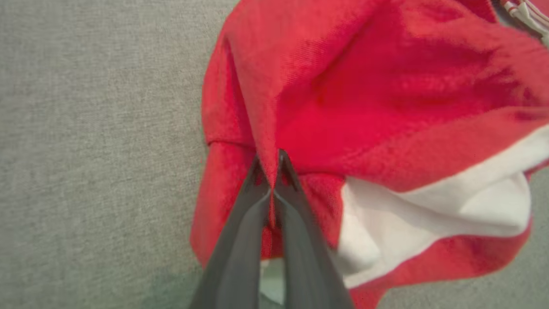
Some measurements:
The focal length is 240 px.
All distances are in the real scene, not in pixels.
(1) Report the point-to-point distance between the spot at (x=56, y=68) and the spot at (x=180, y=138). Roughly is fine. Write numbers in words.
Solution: seven centimetres
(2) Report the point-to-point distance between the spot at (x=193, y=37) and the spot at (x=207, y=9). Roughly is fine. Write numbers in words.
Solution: three centimetres
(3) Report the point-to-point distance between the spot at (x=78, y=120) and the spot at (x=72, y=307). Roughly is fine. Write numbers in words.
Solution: seven centimetres
